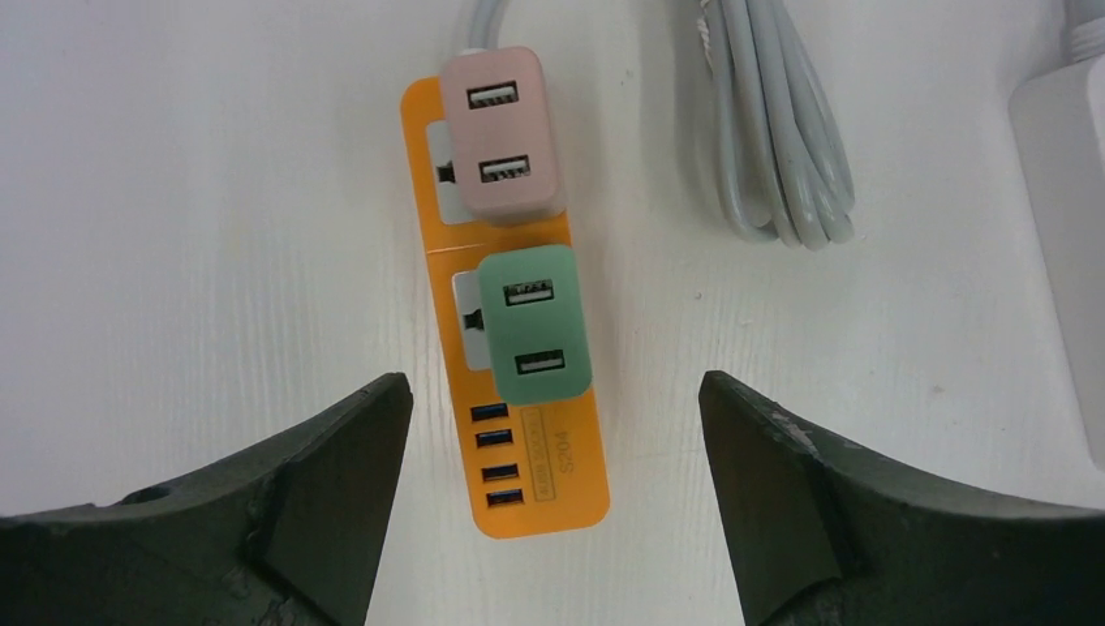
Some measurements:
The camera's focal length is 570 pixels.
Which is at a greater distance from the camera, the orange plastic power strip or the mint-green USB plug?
The orange plastic power strip.
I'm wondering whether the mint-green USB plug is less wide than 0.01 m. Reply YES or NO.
NO.
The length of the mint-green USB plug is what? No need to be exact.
Approximately 0.04 m.
